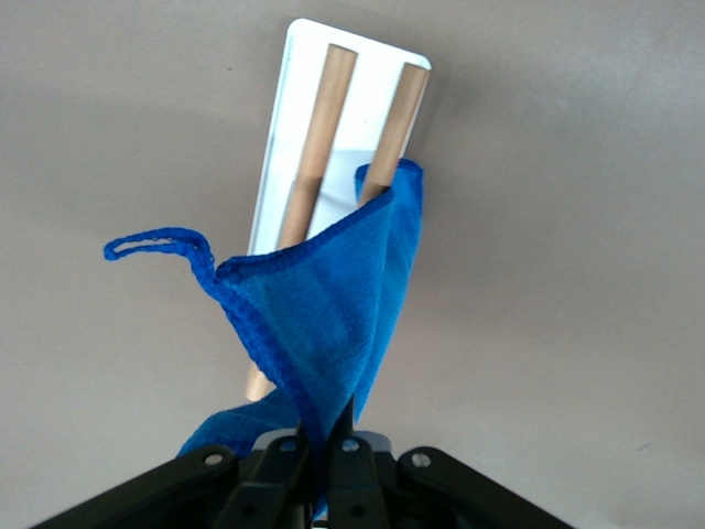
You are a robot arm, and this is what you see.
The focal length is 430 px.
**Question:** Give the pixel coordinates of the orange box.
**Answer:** Not in this picture.

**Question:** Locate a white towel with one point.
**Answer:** No white towel in this image.

**Question:** Any idea how far the spot at (430,227) is from the rods @ (331,110)?
**Answer:** Approximately 20.1 cm.

**Question:** Determine whether the spot at (613,475) or the spot at (447,103) is closer to the camera.
**Answer:** The spot at (447,103).

